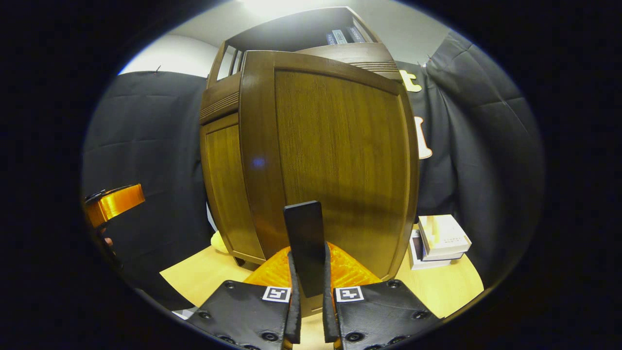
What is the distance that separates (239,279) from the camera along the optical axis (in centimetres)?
40.2

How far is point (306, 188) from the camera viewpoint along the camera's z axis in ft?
0.531

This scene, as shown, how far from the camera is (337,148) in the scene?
0.570ft

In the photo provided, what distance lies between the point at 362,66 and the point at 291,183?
30.2cm

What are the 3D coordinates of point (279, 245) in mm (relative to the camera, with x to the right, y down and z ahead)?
(-37, 84, 155)

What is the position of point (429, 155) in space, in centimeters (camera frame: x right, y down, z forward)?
(72.5, -16.4, 75.6)

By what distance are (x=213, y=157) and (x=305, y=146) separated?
0.376m

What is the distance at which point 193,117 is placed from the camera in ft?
2.465

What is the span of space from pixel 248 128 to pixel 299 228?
109mm

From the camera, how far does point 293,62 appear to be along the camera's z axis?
13.3 cm

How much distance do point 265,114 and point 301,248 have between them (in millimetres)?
142

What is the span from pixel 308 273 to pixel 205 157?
0.464m

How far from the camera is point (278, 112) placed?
14.2 cm

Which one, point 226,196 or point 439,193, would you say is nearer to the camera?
point 226,196

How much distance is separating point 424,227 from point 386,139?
0.513 metres

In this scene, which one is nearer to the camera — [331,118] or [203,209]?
[331,118]

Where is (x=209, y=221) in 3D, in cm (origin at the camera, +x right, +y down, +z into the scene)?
(-71.0, 33.8, 86.6)

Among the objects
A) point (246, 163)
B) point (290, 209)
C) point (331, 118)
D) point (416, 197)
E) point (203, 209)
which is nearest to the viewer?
point (290, 209)

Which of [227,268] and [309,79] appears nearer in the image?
[309,79]

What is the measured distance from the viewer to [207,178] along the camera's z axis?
41.3 centimetres

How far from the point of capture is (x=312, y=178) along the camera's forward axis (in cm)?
16.3

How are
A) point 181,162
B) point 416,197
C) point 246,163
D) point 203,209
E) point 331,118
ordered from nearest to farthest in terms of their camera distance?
point 246,163
point 331,118
point 416,197
point 181,162
point 203,209

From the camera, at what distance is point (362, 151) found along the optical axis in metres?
0.193
